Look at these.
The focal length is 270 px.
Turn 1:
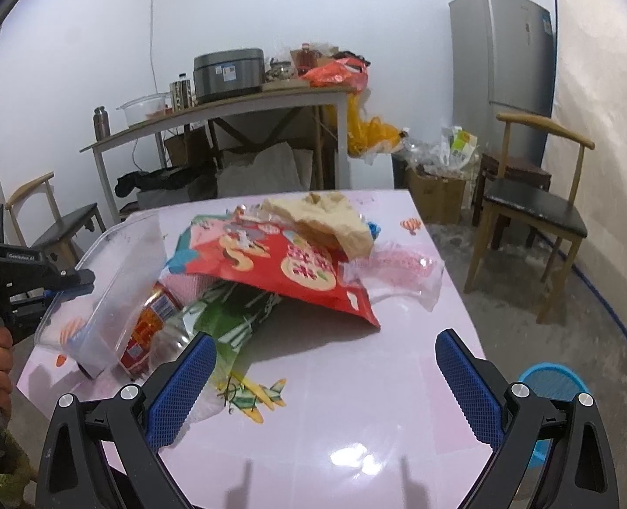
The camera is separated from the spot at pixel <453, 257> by 114 centimeters.
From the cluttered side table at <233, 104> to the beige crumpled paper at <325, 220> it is 70 centimeters.
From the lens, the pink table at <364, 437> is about 16 centimeters away.
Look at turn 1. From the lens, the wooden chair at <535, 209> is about 63 centimeters away.
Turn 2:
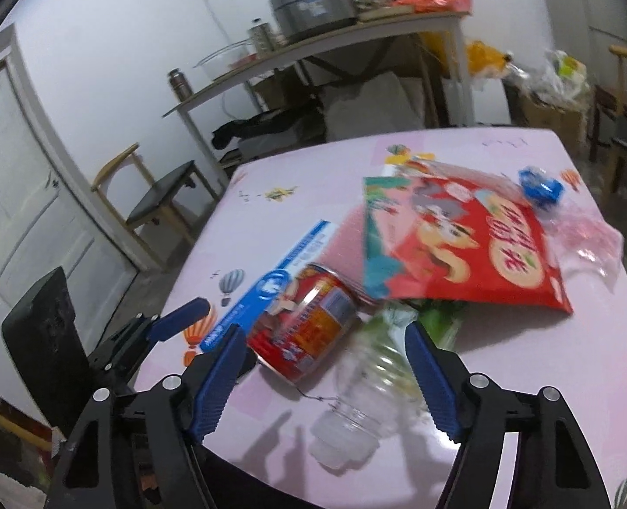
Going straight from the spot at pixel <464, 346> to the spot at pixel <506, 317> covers 5 centimeters.
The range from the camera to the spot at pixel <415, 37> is 104 centimeters.
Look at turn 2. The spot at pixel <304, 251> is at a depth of 29 centimeters.
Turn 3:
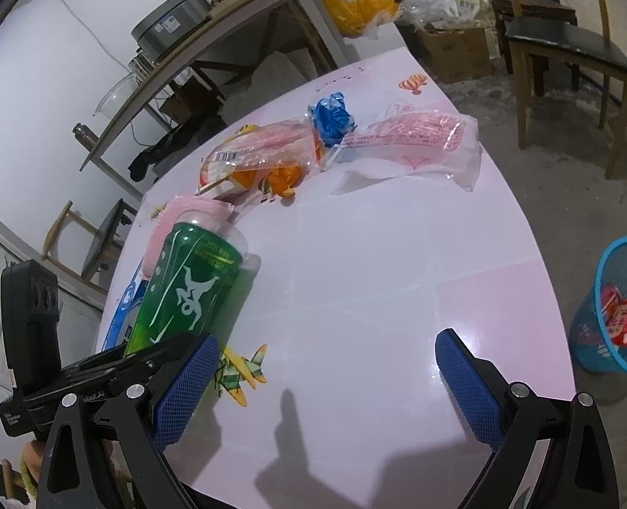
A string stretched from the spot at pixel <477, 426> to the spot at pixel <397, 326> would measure 8 centimeters.
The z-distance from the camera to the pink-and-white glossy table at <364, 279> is 17 centimeters.
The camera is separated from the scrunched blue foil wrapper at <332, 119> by 22 centimeters.
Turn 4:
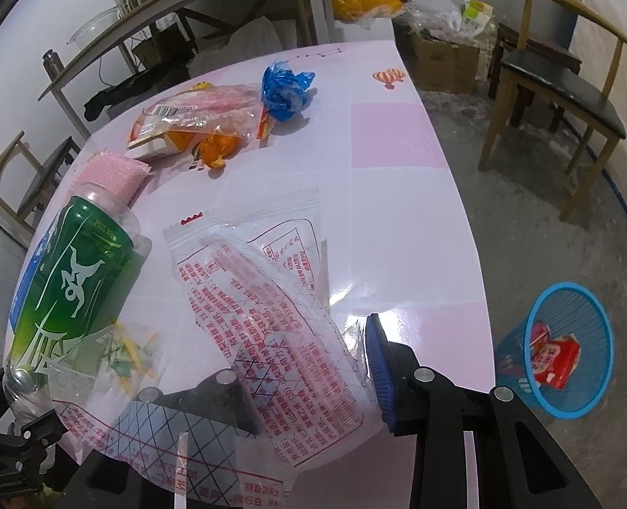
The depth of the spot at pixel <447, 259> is 14 centimeters.
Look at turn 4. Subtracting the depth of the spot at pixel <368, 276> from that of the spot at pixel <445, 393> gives -8 centimeters.
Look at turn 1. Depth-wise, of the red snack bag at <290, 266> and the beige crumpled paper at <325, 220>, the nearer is the red snack bag.
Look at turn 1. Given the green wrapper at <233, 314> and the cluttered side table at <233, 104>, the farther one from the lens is the cluttered side table.
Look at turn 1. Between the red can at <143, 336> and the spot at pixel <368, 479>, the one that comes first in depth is the spot at pixel <368, 479>.
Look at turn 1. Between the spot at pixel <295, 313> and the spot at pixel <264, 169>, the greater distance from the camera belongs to the spot at pixel <264, 169>.
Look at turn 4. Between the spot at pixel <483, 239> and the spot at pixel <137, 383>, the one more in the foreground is the spot at pixel <137, 383>.
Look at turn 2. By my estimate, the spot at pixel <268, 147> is 112 centimeters from the camera.
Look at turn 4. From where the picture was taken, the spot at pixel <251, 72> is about 32 centimeters away.
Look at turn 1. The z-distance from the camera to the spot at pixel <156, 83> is 177 centimeters.
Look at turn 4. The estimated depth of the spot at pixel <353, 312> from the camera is 13 centimeters.
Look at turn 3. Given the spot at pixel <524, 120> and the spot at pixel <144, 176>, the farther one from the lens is the spot at pixel <144, 176>.
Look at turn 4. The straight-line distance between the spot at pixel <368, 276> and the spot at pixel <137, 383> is 15 centimeters.
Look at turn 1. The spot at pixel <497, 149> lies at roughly 129 centimeters from the camera.
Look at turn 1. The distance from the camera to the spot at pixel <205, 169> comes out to 126 centimeters.
